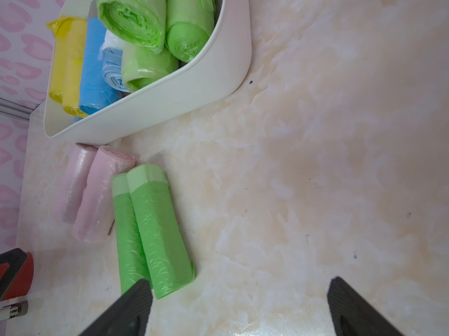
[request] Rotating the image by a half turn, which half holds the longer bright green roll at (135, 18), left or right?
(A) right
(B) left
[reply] A
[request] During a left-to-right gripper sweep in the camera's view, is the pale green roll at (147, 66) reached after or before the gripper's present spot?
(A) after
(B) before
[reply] B
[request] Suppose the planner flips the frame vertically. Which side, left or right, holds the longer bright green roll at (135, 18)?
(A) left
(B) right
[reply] A
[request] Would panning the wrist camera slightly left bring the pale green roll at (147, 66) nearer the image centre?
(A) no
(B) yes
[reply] B
